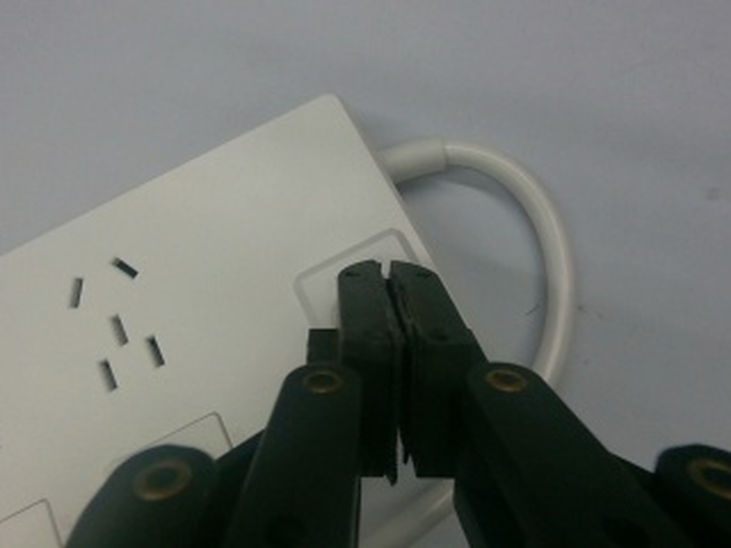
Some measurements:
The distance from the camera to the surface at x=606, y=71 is 151 millimeters.
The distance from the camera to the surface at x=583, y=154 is 145 millimeters.
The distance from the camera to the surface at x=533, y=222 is 138 millimeters.
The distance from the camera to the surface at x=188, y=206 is 124 millimeters.
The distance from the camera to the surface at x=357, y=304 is 84 millimeters.
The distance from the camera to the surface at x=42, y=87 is 162 millimeters.
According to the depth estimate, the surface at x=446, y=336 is 76 millimeters from the camera.
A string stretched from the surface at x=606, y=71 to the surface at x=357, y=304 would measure 118 millimeters.
